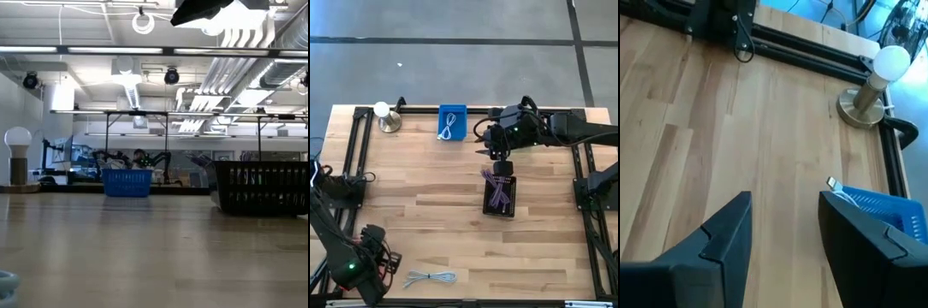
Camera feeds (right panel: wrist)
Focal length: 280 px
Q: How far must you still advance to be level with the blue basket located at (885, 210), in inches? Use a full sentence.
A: The remaining forward travel before the fingers are even with the blue basket located at (885, 210) is 11.8 in.
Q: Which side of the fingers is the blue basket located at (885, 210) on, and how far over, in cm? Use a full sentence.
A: With respect to the gripper tips, the lateral displacement of the blue basket located at (885, 210) is 19.0 cm right.
